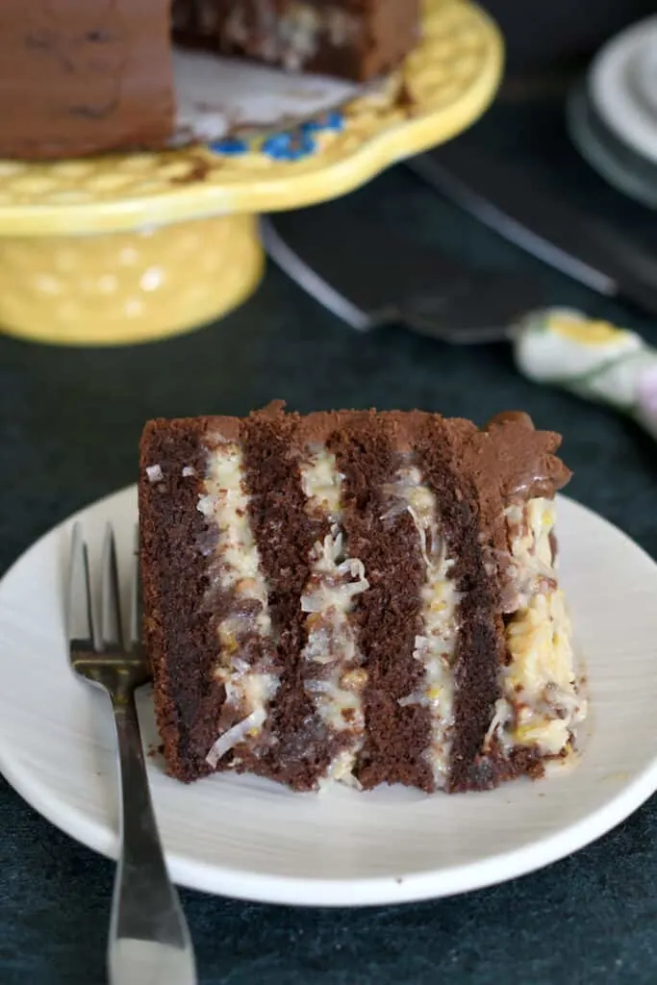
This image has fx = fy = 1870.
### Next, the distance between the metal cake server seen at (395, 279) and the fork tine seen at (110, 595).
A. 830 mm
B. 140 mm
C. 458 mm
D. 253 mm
D.

